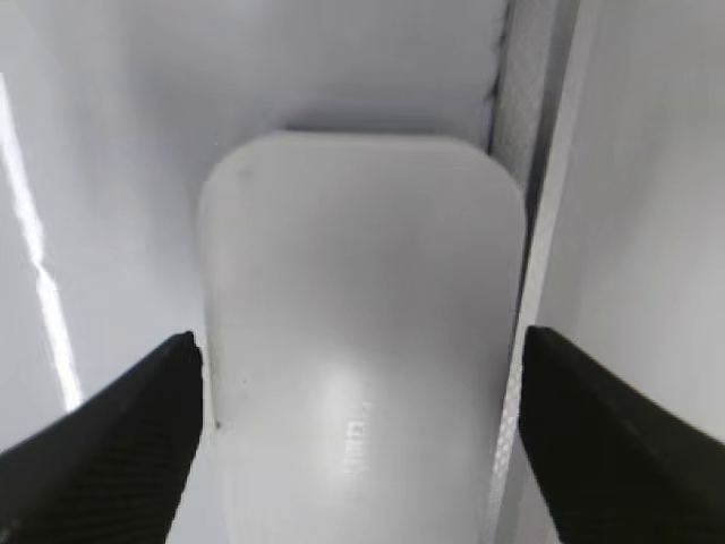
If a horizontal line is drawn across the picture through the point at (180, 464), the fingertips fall above it.
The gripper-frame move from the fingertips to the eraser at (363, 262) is 0.0 in to the right, 1.0 in up and 0.0 in forward.
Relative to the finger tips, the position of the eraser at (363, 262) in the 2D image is higher.
